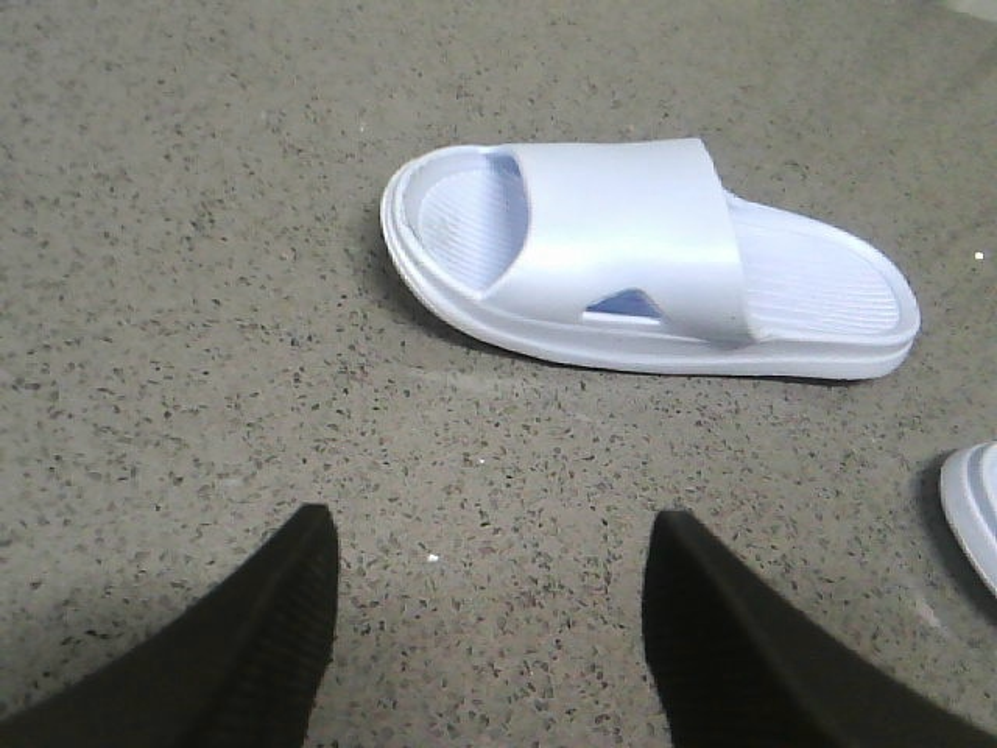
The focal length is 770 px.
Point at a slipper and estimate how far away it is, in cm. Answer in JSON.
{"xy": [566, 253], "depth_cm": 25.9}
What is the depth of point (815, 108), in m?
0.48
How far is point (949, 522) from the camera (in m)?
0.30
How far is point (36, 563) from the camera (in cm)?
19.8
